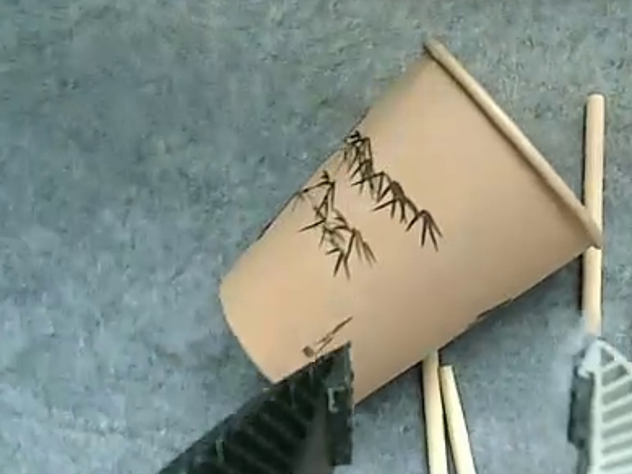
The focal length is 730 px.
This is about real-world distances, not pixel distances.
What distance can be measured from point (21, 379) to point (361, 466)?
123 millimetres

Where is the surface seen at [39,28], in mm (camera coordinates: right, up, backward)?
(-101, 77, -288)

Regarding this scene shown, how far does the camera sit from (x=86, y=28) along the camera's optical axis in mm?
282

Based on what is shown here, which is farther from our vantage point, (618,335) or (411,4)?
(411,4)

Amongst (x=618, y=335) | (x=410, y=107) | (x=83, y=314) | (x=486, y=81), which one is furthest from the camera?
(x=83, y=314)

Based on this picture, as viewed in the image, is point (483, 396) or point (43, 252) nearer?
point (483, 396)

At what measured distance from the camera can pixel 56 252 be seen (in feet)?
0.883

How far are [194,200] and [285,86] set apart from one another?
5.0 cm

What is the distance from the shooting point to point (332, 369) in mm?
130

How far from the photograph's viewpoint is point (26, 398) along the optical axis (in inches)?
10.33

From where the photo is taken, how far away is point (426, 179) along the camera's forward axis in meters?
0.168

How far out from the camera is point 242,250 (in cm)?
24.9

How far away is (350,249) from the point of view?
0.177 meters

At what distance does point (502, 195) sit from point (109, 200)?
0.506 ft

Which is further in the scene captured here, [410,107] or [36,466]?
[36,466]

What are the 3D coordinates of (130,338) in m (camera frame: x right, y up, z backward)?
(-0.062, -0.034, -0.255)

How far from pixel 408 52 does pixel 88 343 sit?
14.7 centimetres

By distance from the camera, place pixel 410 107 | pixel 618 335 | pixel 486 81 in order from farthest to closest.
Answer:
pixel 486 81, pixel 618 335, pixel 410 107

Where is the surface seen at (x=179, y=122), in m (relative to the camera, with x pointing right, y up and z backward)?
(-0.047, 0.040, -0.265)

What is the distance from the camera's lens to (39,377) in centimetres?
26.2

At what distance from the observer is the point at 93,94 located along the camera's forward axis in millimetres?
276

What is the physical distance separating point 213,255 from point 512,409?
11.0 centimetres

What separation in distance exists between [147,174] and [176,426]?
87 mm
